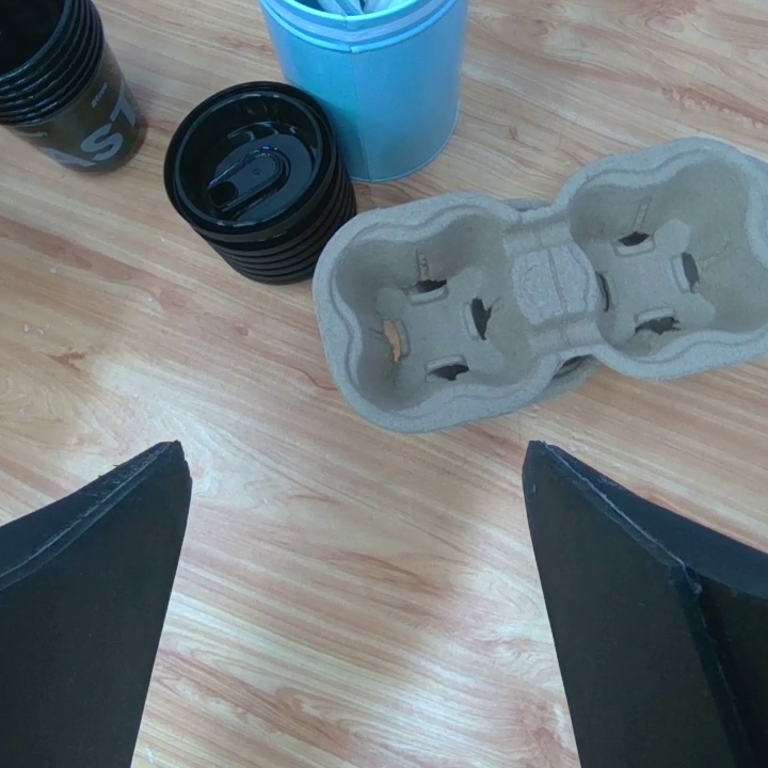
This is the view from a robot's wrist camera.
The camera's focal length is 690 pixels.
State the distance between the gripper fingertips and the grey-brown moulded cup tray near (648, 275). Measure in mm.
255mm.
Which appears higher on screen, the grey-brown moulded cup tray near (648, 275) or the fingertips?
The grey-brown moulded cup tray near (648, 275).
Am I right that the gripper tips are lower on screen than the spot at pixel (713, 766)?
No.
